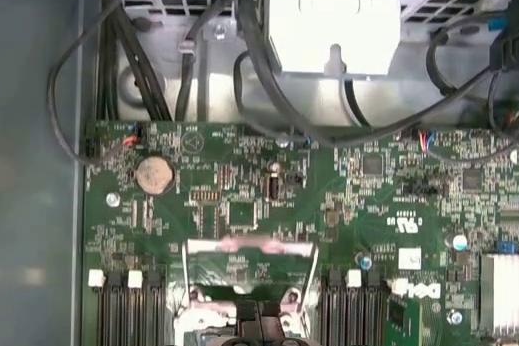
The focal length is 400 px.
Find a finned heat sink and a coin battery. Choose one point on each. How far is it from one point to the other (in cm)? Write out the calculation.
Finned heat sink: at (518, 292), depth ≈ 21.6 cm
Coin battery: at (155, 174), depth ≈ 21.7 cm
Difference across the image ≈ 20.9 cm
Depth difference = 21.7 - 21.6 = 0.1 cm
Total distance = √(difference across the image² + depth difference²) = √(20.9² + 0.1²) = 20.9 cm
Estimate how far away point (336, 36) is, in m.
0.14
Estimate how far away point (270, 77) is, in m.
0.16
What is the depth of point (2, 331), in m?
0.15
